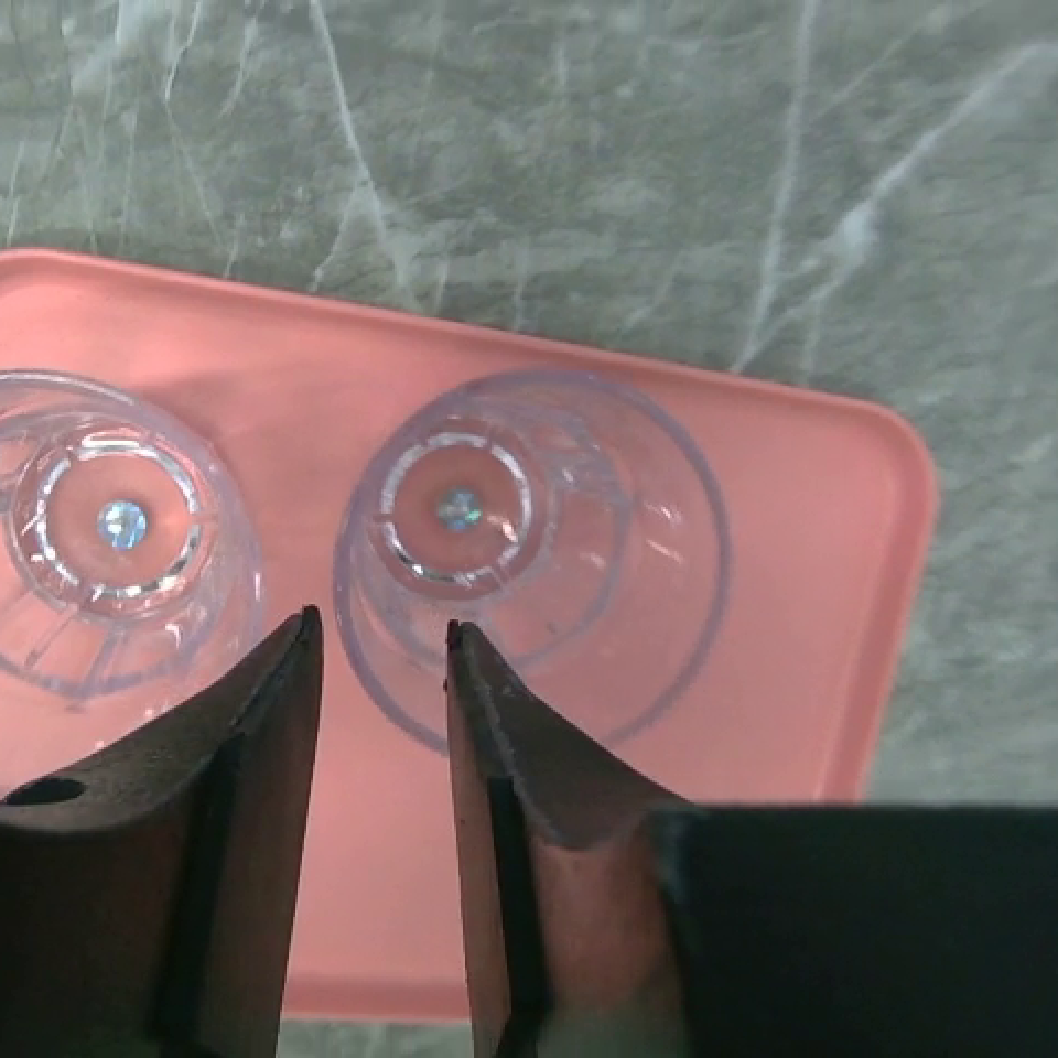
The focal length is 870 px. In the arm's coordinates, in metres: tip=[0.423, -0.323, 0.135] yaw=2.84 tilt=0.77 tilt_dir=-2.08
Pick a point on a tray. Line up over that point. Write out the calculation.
Tray: at (292, 380)
Where the gripper would land: (327, 544)
Offset right in the image ≈ -0.011 m
Offset up in the image ≈ 0.048 m
Image right, in the arm's axes = (cos(yaw), sin(yaw)) = (cos(2.84), sin(2.84)) = (-0.955, 0.297)
Image up, in the arm's axes = (-sin(yaw), cos(yaw)) = (-0.297, -0.955)
Move = offset right × image right + offset up × image up = -0.011 × (-0.955, 0.297) + 0.048 × (-0.297, -0.955) = (-0.004, -0.049) m
Goal = tip + move = (0.423, -0.323) + (-0.004, -0.049) = (0.419, -0.372) m
Length of the move = √((-0.004)² + (-0.049)²) = 0.049 m
Lined up before the move (within 0.02 m)? 0.049 ≥ 0.02, so no
